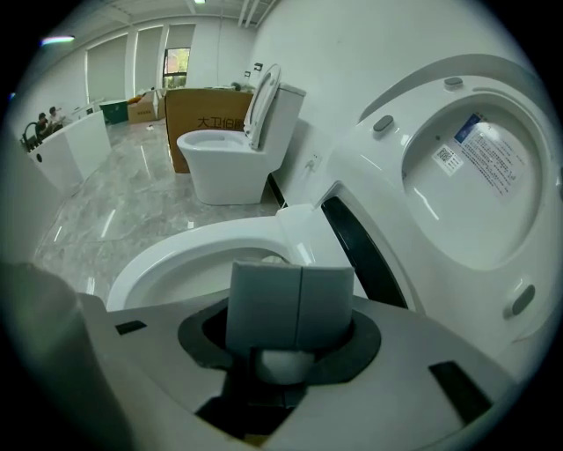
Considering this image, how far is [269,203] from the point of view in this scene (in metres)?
0.995

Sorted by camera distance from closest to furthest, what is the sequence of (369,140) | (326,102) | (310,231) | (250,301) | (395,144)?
(250,301), (395,144), (369,140), (310,231), (326,102)

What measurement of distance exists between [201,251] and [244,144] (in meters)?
0.643

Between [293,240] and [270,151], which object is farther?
[270,151]

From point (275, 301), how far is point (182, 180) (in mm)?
1203

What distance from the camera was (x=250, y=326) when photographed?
63mm

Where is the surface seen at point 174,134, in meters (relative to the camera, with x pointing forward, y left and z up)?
(0.703, 0.770, 0.630)

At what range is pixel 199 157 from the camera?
54.5 centimetres

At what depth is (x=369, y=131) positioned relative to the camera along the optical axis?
0.170 metres

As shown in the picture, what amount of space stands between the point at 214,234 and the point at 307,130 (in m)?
0.688

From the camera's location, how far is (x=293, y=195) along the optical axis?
816 millimetres

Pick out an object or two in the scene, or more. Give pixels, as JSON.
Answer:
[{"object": "white toilet brush handle", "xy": [280, 365]}]

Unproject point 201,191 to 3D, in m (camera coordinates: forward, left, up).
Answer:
(0.741, 0.489, 0.185)

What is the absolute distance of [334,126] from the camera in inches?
18.04

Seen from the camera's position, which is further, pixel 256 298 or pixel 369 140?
pixel 369 140

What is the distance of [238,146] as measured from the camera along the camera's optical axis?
76.2cm

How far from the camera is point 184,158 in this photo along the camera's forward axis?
863 mm

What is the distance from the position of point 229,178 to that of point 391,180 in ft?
2.388
